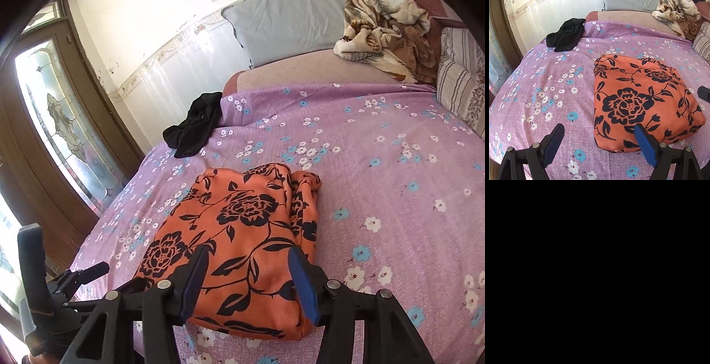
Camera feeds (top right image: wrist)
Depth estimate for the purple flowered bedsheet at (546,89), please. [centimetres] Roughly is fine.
30
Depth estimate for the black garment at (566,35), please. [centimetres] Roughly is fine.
54
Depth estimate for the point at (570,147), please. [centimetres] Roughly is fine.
16
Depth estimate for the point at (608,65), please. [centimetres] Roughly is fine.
29
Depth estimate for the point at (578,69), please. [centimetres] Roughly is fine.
36
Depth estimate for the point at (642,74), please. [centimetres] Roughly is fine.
22
